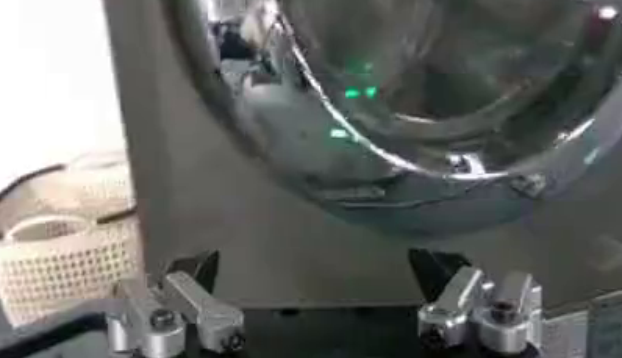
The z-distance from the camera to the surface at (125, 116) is 45.9 cm.
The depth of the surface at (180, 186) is 48.4 cm.
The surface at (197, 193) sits 48.8 cm from the camera.
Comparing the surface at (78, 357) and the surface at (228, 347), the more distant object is the surface at (78, 357).
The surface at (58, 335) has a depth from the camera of 50.5 cm.
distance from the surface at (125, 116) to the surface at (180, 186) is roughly 8.2 cm
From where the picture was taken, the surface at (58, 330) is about 50.3 cm away.
